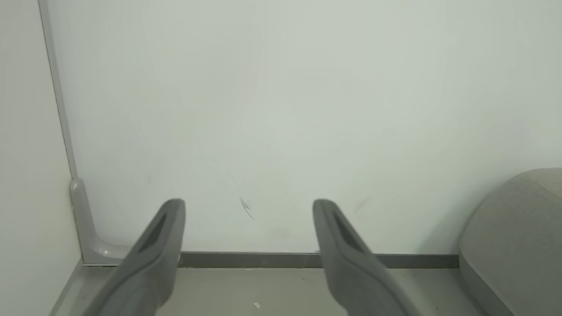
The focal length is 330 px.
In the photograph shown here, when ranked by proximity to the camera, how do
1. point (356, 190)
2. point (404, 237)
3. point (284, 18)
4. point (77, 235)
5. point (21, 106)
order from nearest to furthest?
point (21, 106)
point (284, 18)
point (77, 235)
point (356, 190)
point (404, 237)

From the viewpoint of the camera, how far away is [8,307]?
1.313ft

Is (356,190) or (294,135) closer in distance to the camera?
(294,135)

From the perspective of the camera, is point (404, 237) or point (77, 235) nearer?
point (77, 235)

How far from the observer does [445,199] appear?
75.9 centimetres

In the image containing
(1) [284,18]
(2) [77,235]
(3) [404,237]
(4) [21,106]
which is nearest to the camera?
(4) [21,106]

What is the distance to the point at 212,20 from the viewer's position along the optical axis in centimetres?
52.8

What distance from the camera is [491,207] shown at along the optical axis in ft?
2.286

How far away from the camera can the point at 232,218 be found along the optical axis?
708 millimetres

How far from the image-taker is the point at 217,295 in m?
0.688

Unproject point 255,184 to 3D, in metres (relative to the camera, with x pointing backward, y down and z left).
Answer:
(-0.678, 0.057, 0.053)

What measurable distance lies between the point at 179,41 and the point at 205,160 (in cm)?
22.4

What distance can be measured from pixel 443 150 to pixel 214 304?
1.879 feet

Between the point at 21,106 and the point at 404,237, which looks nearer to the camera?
the point at 21,106

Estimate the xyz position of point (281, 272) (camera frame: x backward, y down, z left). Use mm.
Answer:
(-776, 274, -1)

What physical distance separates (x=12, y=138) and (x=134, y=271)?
0.472 metres

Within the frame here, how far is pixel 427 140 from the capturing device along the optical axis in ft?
2.238

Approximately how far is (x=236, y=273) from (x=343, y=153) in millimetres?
370

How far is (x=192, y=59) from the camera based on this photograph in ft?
1.807

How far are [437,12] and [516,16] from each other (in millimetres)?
146

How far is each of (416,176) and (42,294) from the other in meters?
0.733

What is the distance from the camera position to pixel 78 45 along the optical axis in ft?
1.677

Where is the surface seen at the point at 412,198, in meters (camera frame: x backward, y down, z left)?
(-0.748, 0.092, -0.293)
